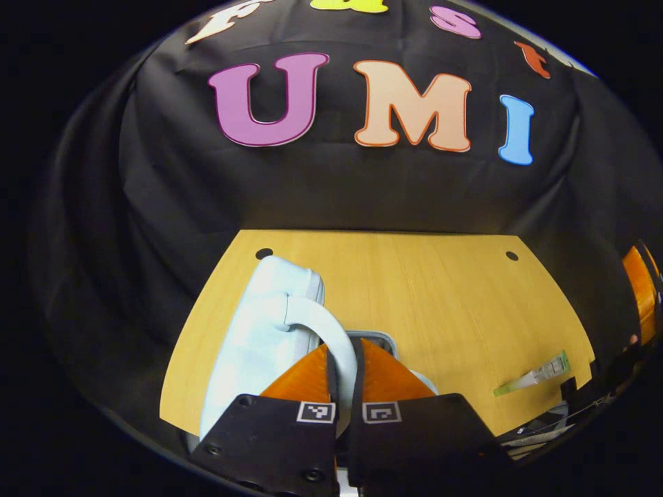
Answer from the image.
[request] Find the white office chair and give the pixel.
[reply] No white office chair visible.
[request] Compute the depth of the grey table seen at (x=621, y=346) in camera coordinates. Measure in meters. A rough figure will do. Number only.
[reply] Not in the image.
[request] From the camera, how far is the point at (x=261, y=231) (meters)? A rough figure will do. Number only.
[reply] 0.75
[request] How far away from the viewer does the point at (x=313, y=204) sit (meters)? A rough figure will do. Number only.
[reply] 0.66
[request] Locate a wooden table and estimate the distance from the camera (meters).
[reply] (x=433, y=297), 0.49 meters
